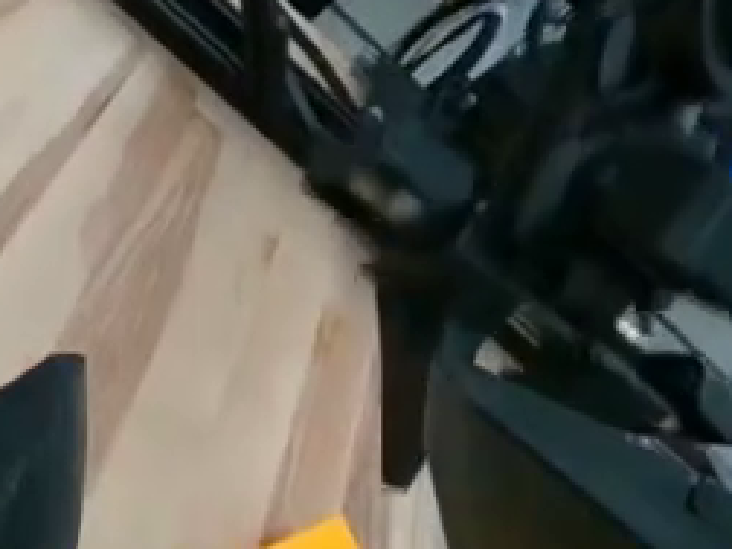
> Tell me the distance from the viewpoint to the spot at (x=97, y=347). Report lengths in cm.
43.1 cm
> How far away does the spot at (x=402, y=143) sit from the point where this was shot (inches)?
12.3 in
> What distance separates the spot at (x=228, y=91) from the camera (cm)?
62.5 cm
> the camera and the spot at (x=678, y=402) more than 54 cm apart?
no
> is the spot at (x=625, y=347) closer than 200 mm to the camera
no
